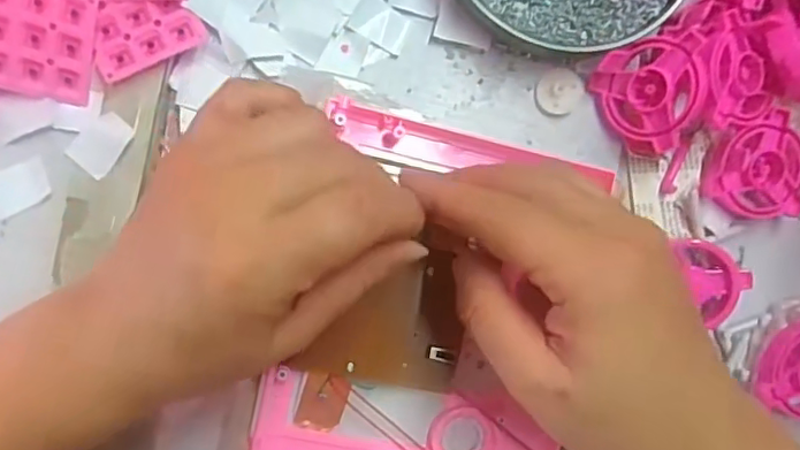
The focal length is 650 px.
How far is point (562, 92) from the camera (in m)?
0.330
